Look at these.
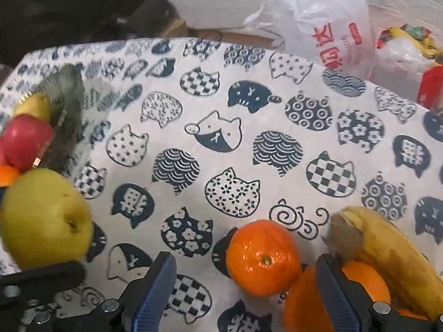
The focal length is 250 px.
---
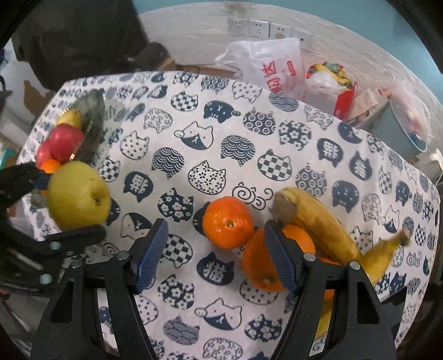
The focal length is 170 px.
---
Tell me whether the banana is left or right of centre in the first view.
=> right
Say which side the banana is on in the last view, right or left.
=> right
